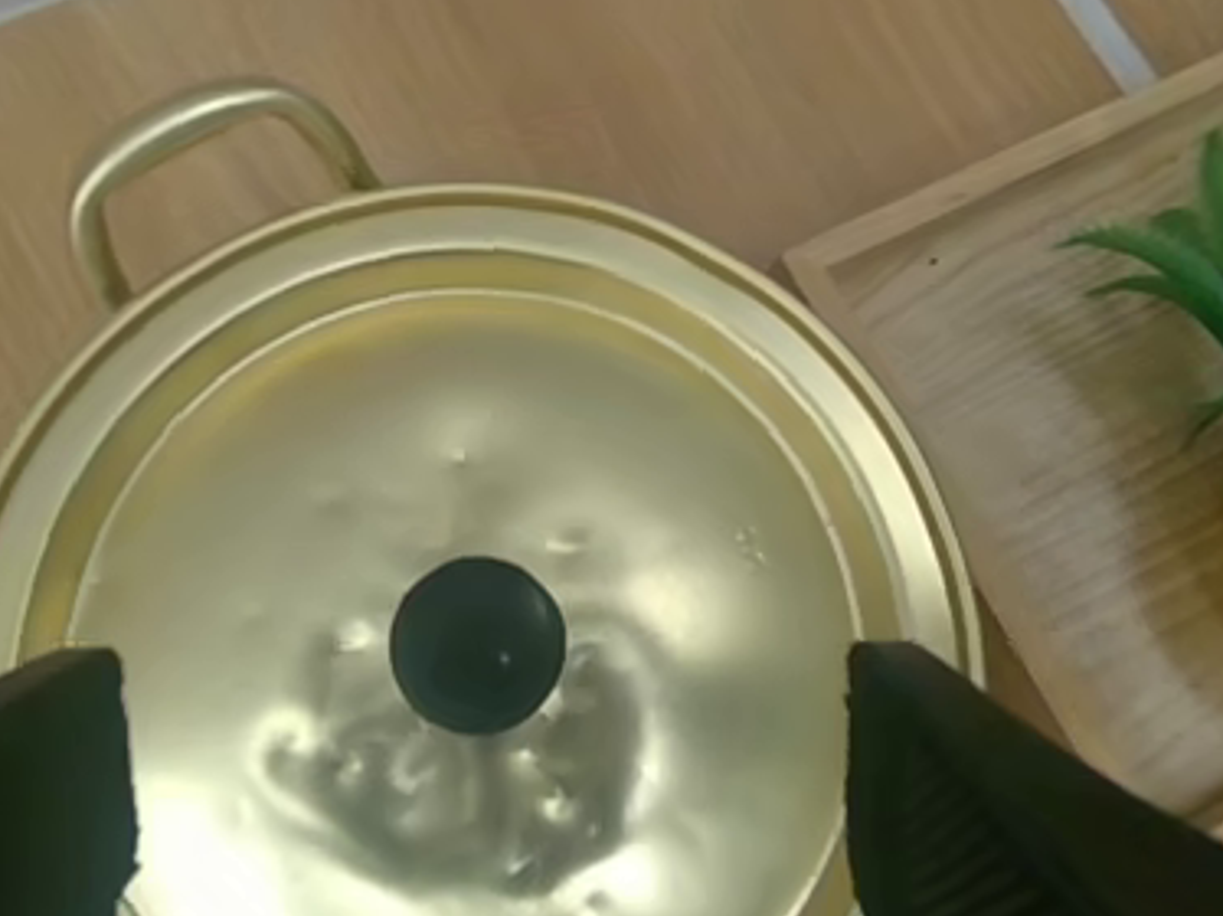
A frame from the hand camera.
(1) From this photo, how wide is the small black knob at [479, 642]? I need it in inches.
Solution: 1.0 inches
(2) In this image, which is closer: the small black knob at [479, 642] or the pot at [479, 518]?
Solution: the small black knob
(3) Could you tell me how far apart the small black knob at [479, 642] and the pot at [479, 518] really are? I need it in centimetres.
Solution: 3.6 centimetres
